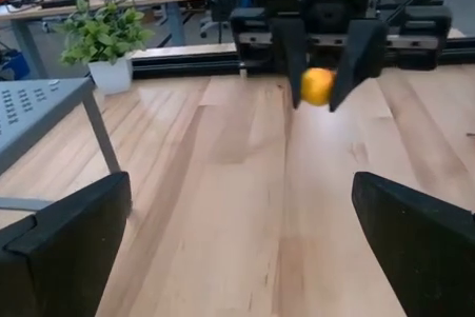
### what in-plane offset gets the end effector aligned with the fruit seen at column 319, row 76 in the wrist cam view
7.4 cm to the right, 0.4 cm up

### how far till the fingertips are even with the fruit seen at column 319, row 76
17.4 cm

